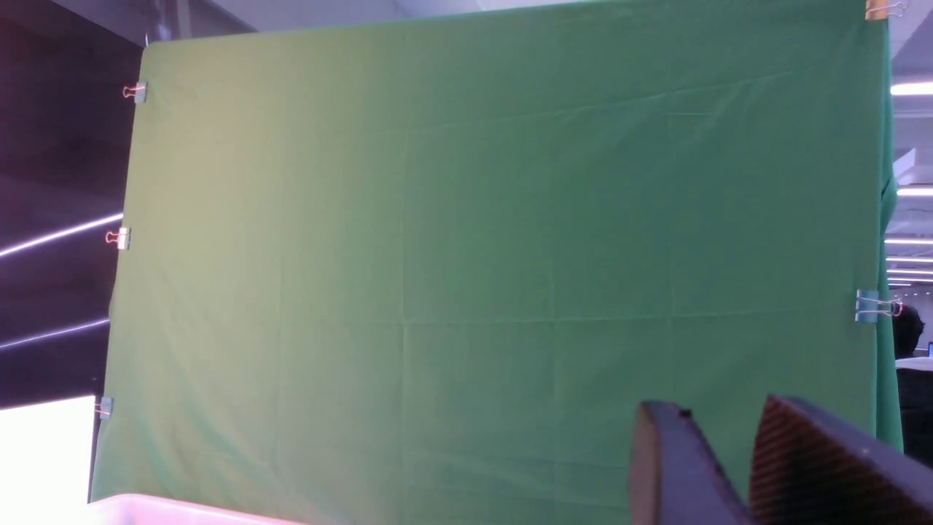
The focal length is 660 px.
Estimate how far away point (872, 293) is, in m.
0.683
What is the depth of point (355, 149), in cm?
87.2
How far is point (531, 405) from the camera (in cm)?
77.2
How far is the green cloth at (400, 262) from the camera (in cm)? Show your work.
Actual size ≈ 97.6 cm
Endpoints: (118, 262), (883, 262)
Size in pixels = 883 - 118 = 765 px
Depth = focal length · actual size / size in pixels = 660 · 97.6 / 765 = 84.2 cm
